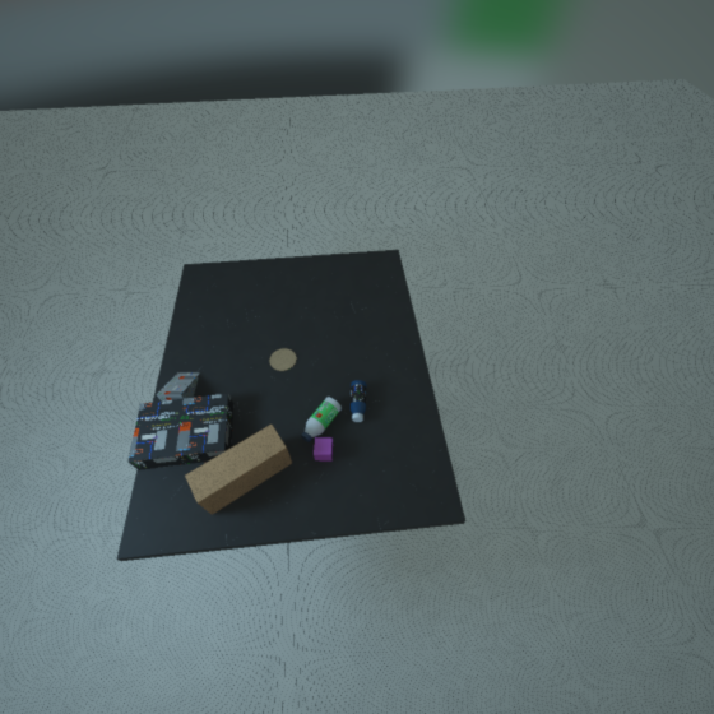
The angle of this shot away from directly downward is 35 deg.
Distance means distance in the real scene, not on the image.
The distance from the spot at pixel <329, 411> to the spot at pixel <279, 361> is 0.270 m.
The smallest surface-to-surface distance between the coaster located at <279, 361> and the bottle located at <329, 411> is 0.178 m.
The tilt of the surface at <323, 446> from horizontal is 0 deg.
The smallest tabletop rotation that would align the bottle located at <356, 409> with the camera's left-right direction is 89 deg.
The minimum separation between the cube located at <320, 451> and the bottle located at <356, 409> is 0.086 m.
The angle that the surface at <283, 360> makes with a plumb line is 90 deg.
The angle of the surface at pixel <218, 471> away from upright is 90 deg.
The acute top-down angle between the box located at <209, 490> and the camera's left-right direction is 35 deg.
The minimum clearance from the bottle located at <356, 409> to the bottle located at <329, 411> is 0.026 m.
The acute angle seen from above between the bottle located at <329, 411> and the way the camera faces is 35 deg.
